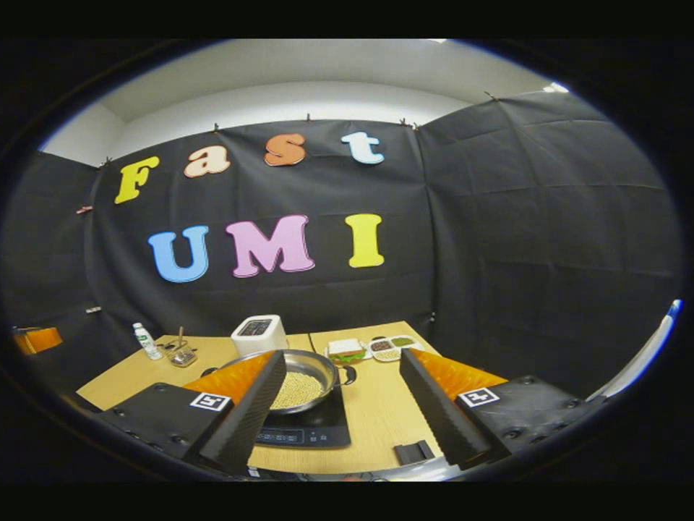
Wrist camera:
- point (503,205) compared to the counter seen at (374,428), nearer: the counter seen at (374,428)
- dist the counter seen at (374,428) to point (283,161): 42.7in
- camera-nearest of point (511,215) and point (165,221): point (511,215)
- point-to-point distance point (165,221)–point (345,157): 36.0in
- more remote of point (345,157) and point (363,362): point (345,157)
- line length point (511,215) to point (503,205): 2.2in
